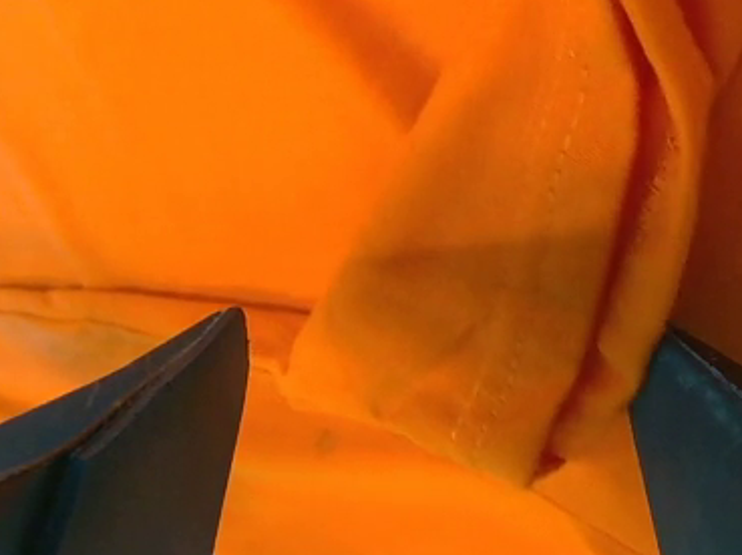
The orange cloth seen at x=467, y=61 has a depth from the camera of 14 cm.
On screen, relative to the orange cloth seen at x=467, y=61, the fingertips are lower.
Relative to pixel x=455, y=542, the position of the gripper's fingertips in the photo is higher.
